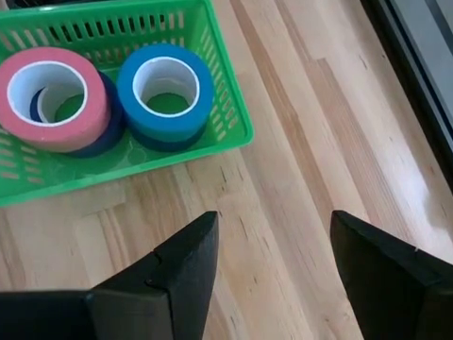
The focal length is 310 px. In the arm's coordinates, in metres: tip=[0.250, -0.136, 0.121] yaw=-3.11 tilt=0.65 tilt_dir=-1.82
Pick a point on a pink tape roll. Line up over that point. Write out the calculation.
Pink tape roll: pixel (47, 97)
Spot straight below the gripper: (227, 239)
Gap right in the image: about -0.126 m
Gap up in the image: about 0.089 m
Image right, in the arm's axes = (cos(yaw), sin(yaw)) = (cos(-3.11), sin(-3.11)) = (-1.000, -0.032)
Image up, in the arm's axes = (-sin(yaw), cos(yaw)) = (0.032, -1.000)
Move = gap right * image right + gap up * image up = -0.126 * (-1.000, -0.032) + 0.089 * (0.032, -1.000) = (0.129, -0.085) m
Target = tip + move = (0.250, -0.136) + (0.129, -0.085) = (0.379, -0.221) m
Distance to move = sqrt(0.129^2 + (-0.085)^2) = 0.154 m
Lined up already (within 0.02 m)? 0.154 >= 0.02, so no
